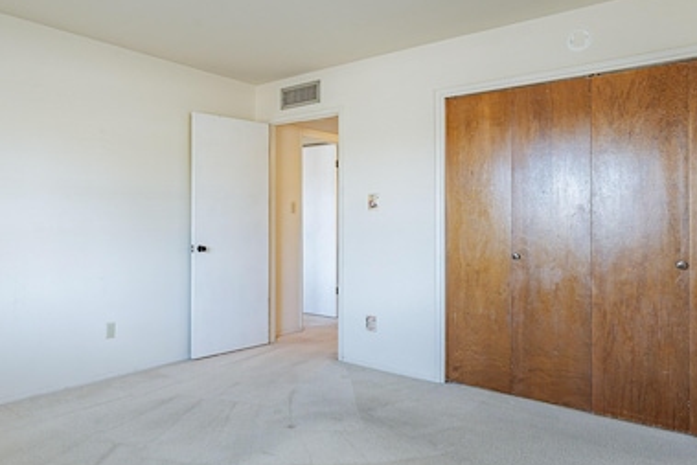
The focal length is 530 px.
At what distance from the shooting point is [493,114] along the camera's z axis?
12.7 ft

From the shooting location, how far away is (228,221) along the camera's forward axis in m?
4.73

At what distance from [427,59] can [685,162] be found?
1816 millimetres

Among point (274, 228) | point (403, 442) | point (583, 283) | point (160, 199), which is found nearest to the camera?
point (403, 442)

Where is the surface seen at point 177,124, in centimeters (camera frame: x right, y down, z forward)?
(-150, -95, 440)

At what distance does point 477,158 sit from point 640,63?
1111 mm

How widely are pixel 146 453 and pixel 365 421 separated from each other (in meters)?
1.28

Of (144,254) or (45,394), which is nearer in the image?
(45,394)

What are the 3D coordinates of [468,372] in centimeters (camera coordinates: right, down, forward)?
(83, 100, 404)

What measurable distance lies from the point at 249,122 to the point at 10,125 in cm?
215

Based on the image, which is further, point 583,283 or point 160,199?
point 160,199

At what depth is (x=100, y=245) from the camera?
3817mm

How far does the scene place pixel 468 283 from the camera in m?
4.02

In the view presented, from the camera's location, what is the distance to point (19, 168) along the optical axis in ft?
10.8

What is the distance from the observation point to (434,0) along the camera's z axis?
328 centimetres

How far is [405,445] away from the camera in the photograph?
2.95m

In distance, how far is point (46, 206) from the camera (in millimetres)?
3469

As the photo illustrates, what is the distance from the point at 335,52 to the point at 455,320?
2284 millimetres

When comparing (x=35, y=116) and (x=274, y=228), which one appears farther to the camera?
(x=274, y=228)

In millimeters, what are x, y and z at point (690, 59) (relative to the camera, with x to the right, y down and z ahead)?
(1910, -992, 3241)

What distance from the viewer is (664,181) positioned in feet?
10.9

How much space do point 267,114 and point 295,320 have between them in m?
2.22

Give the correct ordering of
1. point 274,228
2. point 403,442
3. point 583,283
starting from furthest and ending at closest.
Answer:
point 274,228
point 583,283
point 403,442
